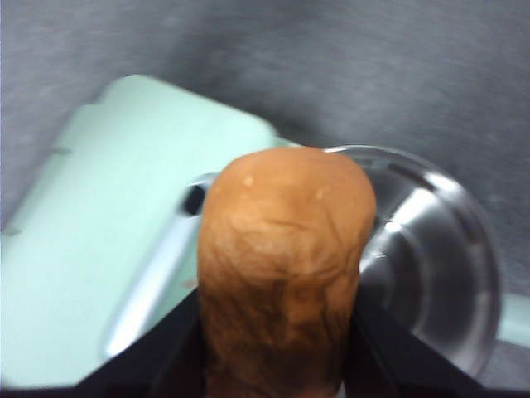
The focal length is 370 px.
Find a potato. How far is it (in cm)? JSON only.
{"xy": [286, 265], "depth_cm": 7.3}
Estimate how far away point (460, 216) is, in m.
0.216
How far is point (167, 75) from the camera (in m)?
0.426
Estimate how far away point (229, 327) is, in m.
0.080
